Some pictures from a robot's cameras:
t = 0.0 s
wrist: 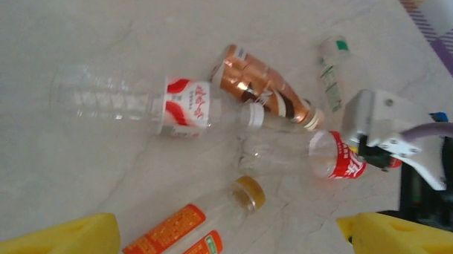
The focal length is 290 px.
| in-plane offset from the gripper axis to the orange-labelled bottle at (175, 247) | Left: 5.2 cm, down: 14.0 cm |
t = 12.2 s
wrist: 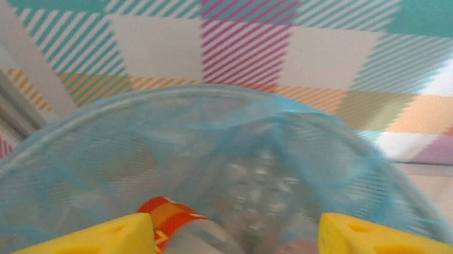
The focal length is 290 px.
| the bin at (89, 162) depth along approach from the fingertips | 8.7 cm |
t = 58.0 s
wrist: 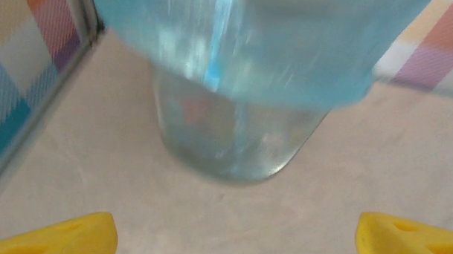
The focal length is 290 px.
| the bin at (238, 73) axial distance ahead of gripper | 11.7 cm |
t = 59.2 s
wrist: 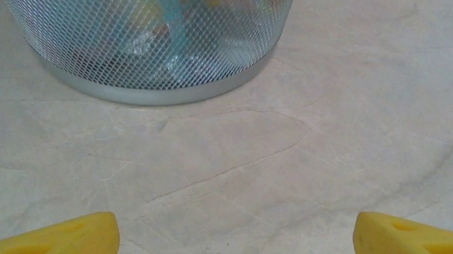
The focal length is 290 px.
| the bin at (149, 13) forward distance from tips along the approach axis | 9.2 cm |
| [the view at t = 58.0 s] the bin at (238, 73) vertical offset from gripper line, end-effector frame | Up: 1.5 cm |
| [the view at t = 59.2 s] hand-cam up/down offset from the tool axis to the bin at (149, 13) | Up: 5.5 cm |
